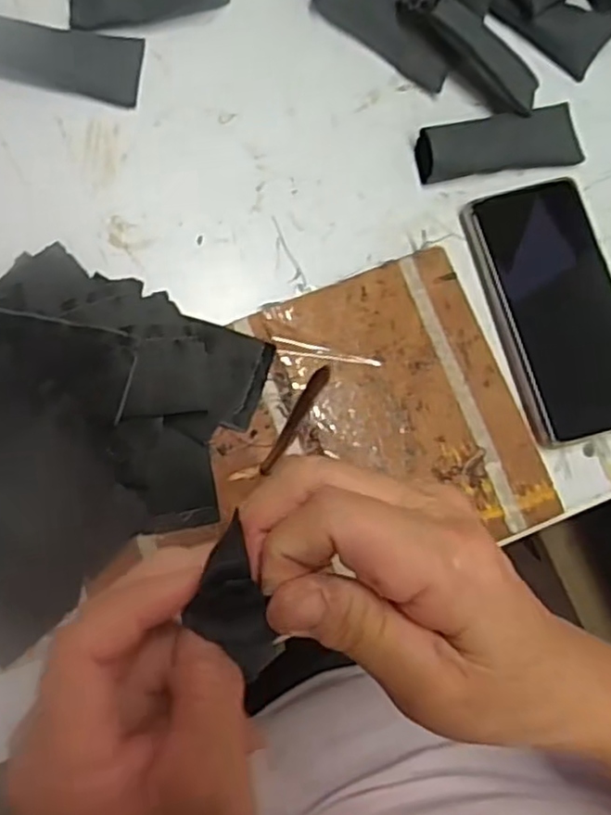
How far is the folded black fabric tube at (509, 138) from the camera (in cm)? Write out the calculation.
Edge pixels: (414, 160), (576, 132)
True size ~ 10.2 cm
Apparent size = sqrt((576 - 414)**2 + (160 - 132)**2) = 164 px
Focal length ~ 700 px
Depth = focal length * true size / apparent size = 700 * 10.2 / 164 = 43.5 cm
